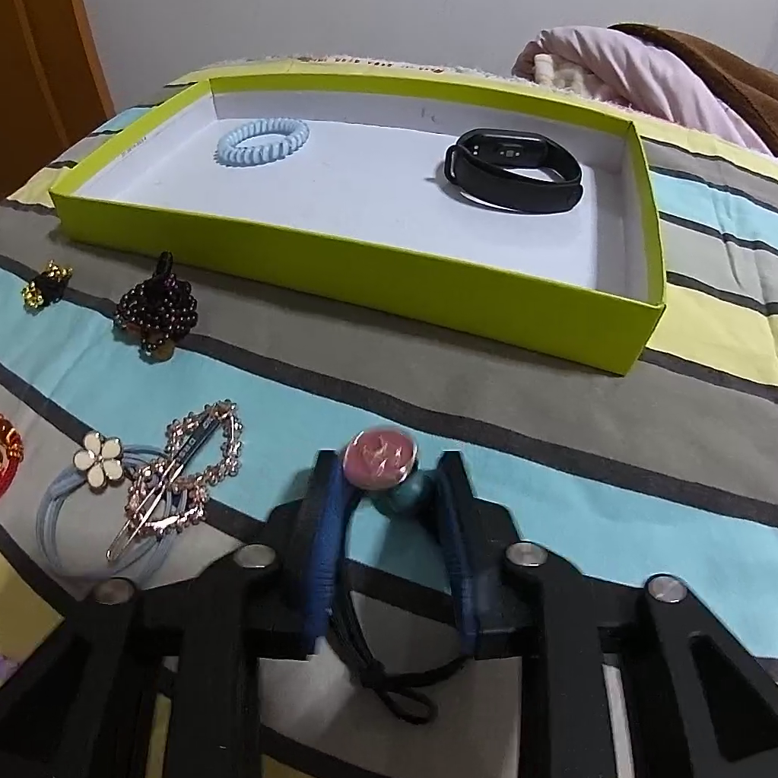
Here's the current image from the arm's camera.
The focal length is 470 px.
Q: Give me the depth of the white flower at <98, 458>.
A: Roughly 12.0 cm.
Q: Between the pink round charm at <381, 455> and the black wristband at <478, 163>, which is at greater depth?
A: Looks like the black wristband.
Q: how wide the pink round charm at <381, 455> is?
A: That'd be about 1.9 cm.
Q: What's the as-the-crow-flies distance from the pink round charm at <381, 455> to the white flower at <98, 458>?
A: It's about 8.6 cm.
